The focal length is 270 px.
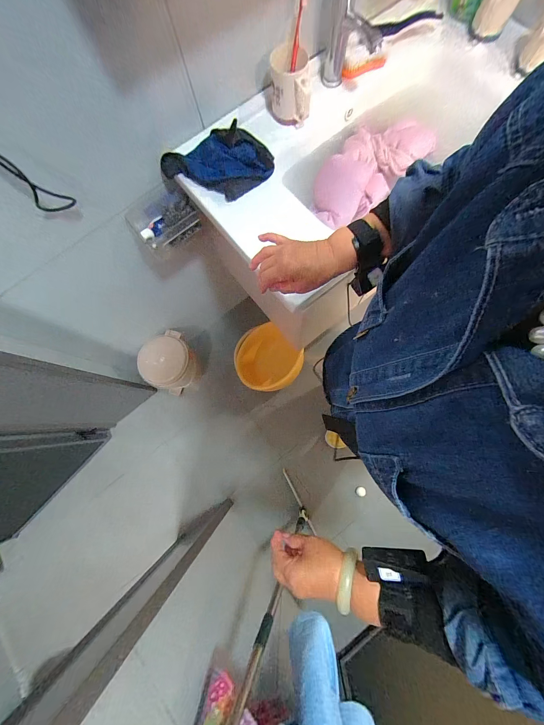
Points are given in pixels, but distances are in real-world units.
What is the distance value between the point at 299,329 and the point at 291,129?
547mm

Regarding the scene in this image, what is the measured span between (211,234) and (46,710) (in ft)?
3.40

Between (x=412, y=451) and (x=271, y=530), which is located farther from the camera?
(x=271, y=530)

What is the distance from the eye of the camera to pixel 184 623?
0.75 meters

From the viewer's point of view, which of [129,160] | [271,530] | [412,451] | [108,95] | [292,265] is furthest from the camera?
[271,530]

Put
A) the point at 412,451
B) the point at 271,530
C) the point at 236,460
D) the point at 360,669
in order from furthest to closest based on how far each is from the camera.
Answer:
the point at 236,460 → the point at 271,530 → the point at 360,669 → the point at 412,451

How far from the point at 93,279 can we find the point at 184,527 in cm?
105.9

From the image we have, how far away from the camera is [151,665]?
52.8 centimetres

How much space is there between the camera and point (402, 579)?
30.7 centimetres

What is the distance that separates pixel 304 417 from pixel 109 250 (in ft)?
3.28

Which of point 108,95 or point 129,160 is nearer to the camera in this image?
point 108,95

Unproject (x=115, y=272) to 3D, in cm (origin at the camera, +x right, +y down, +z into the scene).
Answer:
(-50.2, -28.9, 87.8)

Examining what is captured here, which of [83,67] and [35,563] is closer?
[83,67]

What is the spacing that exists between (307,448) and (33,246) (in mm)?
1175

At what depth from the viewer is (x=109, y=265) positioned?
836 millimetres

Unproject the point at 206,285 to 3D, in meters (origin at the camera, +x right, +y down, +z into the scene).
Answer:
(-0.299, -0.352, 1.256)

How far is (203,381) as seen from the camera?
4.668ft

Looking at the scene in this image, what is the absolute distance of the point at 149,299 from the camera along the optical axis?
111.2 centimetres

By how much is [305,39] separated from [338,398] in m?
0.76

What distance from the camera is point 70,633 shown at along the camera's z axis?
51.62 inches

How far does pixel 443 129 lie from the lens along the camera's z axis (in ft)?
2.56

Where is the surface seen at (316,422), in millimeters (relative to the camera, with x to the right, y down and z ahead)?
(210, 283, 1277)

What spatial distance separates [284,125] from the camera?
25.79 inches
